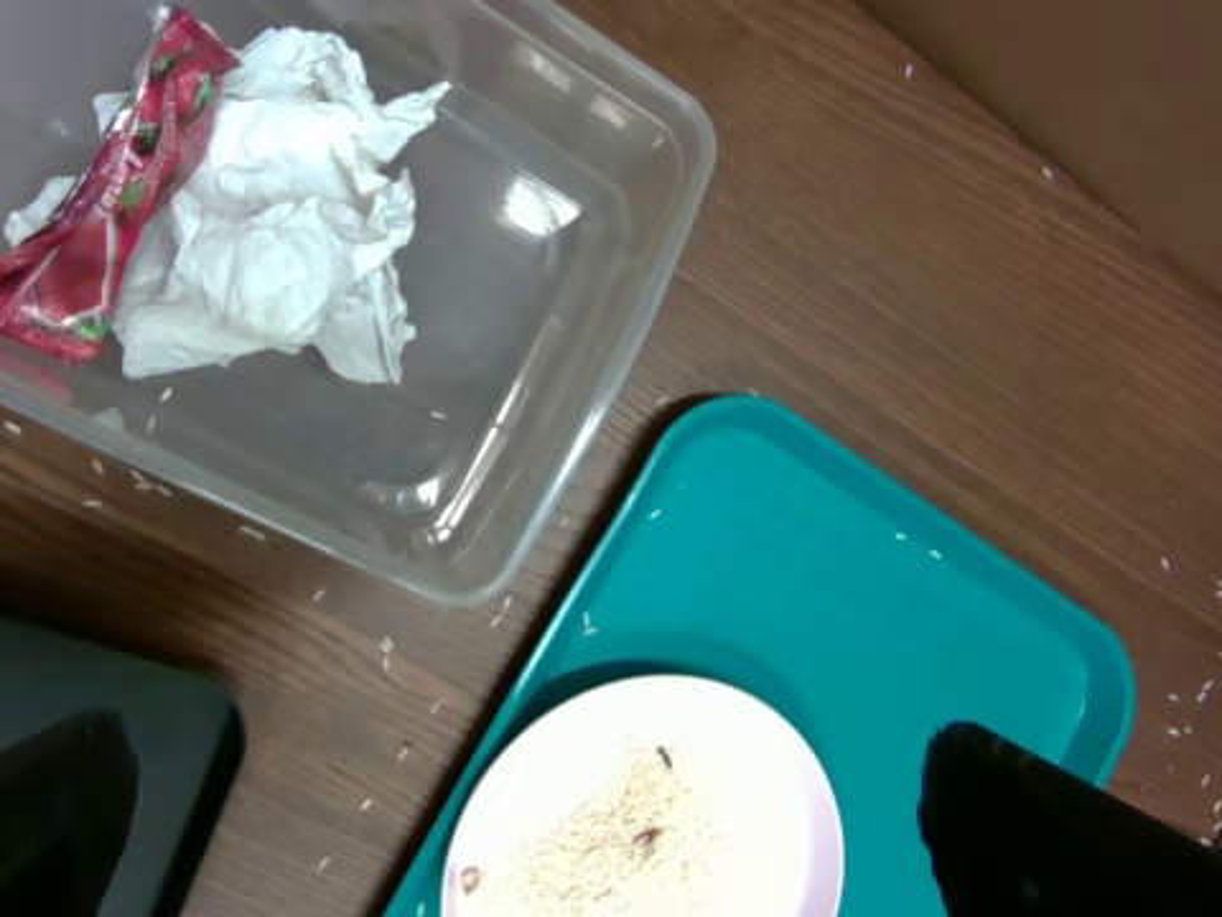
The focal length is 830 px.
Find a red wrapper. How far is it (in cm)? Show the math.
Pixel: (39, 294)
Edge pixels: (9, 334), (235, 56)
Size in the image = √((235 − 9)² + (334 − 56)²) = 358 px
Actual size ≈ 12.9 cm
Depth = focal length × actual size ÷ size in the image = 830 × 12.9 ÷ 358 = 29.9 cm
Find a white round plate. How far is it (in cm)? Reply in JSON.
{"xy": [691, 714], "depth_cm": 37.8}
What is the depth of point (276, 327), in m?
0.305
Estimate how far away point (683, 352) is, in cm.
38.5
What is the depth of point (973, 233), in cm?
42.0
